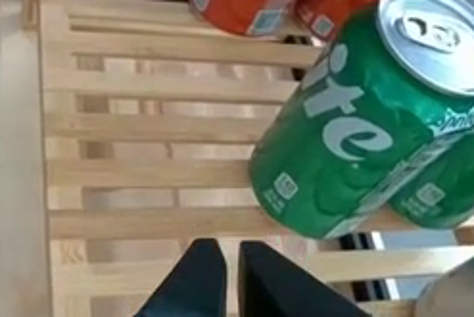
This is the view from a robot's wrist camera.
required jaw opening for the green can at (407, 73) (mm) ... 58
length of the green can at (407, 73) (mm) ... 125
